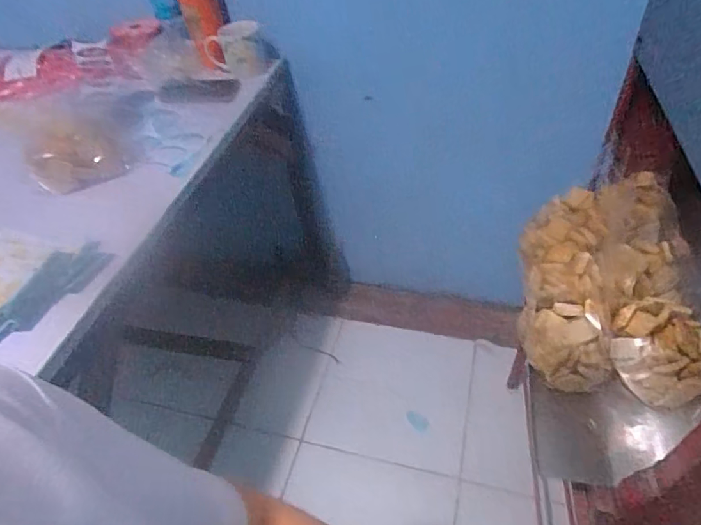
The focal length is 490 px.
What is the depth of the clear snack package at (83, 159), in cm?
80.1
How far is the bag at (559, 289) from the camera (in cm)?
72.5
